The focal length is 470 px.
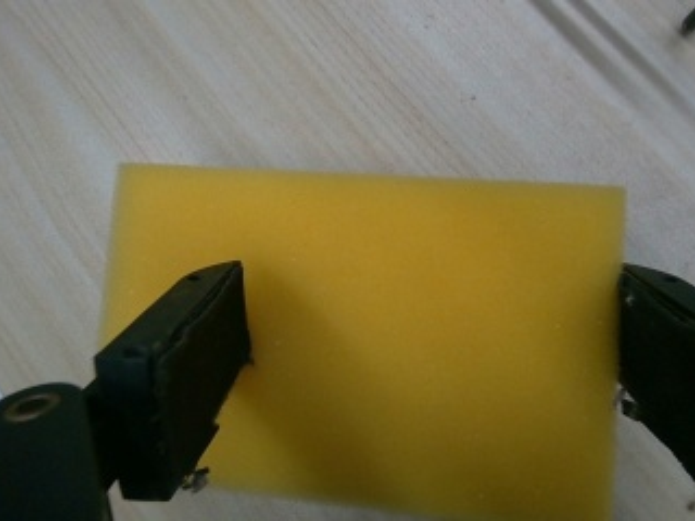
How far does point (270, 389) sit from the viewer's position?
0.096 m

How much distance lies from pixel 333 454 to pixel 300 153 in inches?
3.31

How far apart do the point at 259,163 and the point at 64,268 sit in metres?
0.068

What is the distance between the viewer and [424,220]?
91mm

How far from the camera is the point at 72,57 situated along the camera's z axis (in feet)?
0.515

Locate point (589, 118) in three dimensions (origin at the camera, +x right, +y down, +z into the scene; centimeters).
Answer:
(6.6, -3.9, 12.4)

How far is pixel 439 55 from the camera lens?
134 mm

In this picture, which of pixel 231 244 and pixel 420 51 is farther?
pixel 420 51

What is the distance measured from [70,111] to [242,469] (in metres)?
0.125

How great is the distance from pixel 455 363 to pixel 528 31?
0.099m

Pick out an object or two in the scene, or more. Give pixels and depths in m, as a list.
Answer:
- sponge (411,315): 0.090 m

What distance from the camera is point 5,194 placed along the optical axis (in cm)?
15.6

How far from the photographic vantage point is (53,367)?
147 mm

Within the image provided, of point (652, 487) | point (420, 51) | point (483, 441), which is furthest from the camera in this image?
point (420, 51)

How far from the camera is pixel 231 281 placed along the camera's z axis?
89 mm

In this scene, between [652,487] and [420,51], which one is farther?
[420,51]

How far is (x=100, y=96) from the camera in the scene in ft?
0.504

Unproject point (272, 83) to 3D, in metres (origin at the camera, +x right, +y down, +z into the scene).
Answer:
(-0.022, -0.053, 0.143)
